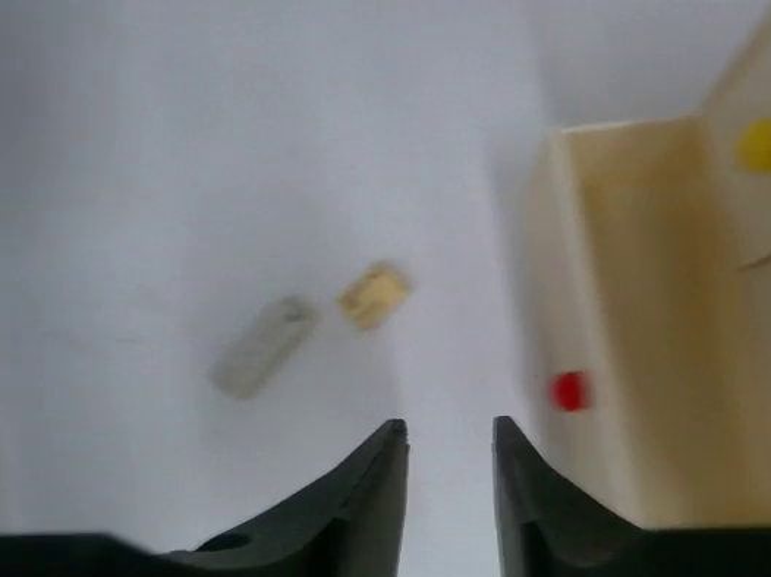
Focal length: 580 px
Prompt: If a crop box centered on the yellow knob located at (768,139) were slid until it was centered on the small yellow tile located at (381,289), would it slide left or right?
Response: left

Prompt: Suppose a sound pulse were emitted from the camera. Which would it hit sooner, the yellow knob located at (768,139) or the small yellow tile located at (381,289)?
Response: the yellow knob

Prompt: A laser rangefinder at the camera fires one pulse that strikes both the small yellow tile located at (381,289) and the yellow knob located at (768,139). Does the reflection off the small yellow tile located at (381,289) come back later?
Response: yes

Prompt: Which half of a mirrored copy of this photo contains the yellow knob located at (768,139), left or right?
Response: left

